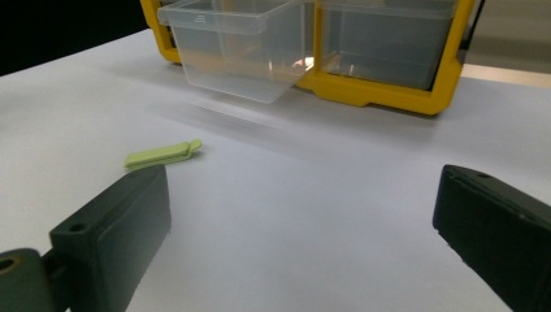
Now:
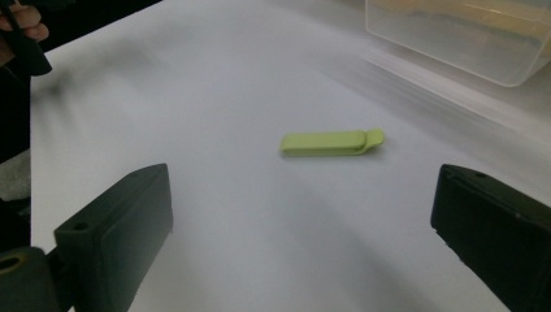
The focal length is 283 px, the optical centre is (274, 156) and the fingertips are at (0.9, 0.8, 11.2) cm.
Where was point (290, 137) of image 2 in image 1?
[133, 154]
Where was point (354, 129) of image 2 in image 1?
[180, 142]
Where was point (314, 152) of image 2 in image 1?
[153, 161]
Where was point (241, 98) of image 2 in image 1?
[90, 137]
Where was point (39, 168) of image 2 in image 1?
out of view
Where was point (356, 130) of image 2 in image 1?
[182, 143]
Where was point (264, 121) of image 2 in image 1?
[111, 149]
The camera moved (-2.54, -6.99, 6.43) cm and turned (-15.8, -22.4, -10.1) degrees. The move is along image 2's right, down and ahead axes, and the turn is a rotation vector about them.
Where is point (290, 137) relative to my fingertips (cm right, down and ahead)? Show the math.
Same point in image 1: (133, 154)
Lens distortion: small
Without the rotation = (133, 154) rotated by (15.8, 22.4, 10.1) degrees = (259, 63)
Parallax in y = 63 - 137 = -74 px
Pixels from centre = 63 - 156 = -93 px
Depth = (focal length * move down - pixels from centre * move ahead) / parallax = (283 * (-6.99) - (-93) * 6.43) / (-74) = (-1978.17 - (-597.99)) / (-74) = -1380.18 / (-74) = 18.7 cm
Right of the camera = (x - centre x) * depth / focal length = (290 - 274) * 18.7 / 283 = 1.1 cm
Down from the camera = (y - centre y) * depth / focal length = (137 - 156) * 18.7 / 283 = -1.3 cm
From the fingertips = (right, down, depth) - fingertips = (1.1, -1.3, 18.7) - (0.9, 0.8, 11.2) = (0.2, -2.1, 7.5) cm
Between the fingers? no
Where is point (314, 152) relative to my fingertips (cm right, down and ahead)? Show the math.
Same point in image 1: (153, 161)
Lens distortion: small
Without the rotation = (153, 161) rotated by (15.8, 22.4, 10.1) degrees = (276, 72)
Parallax in y = 72 - 152 = -80 px
Pixels from centre = 72 - 156 = -84 px
Depth = (focal length * move down - pixels from centre * move ahead) / parallax = (283 * (-6.99) - (-84) * 6.43) / (-80) = (-1978.17 - (-540.12)) / (-80) = -1438.05 / (-80) = 18.0 cm
Right of the camera = (x - centre x) * depth / focal length = (314 - 274) * 18.0 / 283 = 2.5 cm
Down from the camera = (y - centre y) * depth / focal length = (152 - 156) * 18.0 / 283 = -0.3 cm
From the fingertips = (right, down, depth) - fingertips = (2.5, -0.3, 18.0) - (0.9, 0.8, 11.2) = (1.6, -1.1, 6.8) cm
Between the fingers? no
